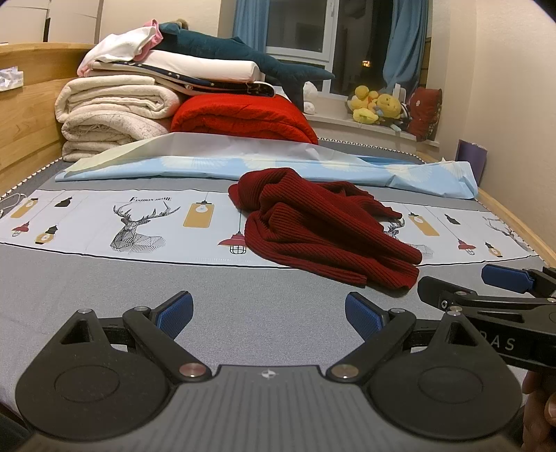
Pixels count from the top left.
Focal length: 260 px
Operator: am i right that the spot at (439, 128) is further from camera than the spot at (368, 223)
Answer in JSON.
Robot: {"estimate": true}
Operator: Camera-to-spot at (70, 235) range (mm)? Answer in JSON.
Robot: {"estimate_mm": 465}
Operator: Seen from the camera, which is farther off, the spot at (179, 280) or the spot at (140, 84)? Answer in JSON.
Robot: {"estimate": "spot at (140, 84)"}
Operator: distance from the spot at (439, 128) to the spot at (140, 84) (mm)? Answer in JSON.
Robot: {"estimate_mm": 1702}
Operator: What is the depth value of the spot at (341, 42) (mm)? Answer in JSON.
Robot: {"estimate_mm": 1764}
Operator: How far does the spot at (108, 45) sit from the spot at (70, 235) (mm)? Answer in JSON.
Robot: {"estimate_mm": 928}
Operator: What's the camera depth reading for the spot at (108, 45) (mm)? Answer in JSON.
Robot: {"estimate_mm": 755}
